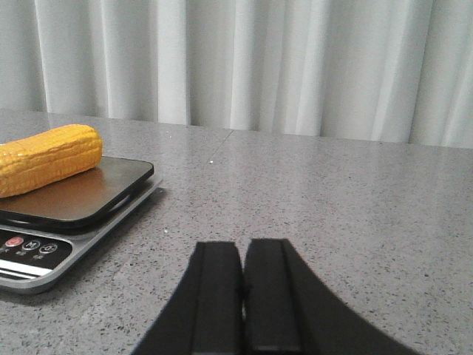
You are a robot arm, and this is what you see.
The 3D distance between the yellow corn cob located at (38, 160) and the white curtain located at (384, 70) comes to 56.3 centimetres.
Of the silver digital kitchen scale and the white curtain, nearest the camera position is the silver digital kitchen scale.
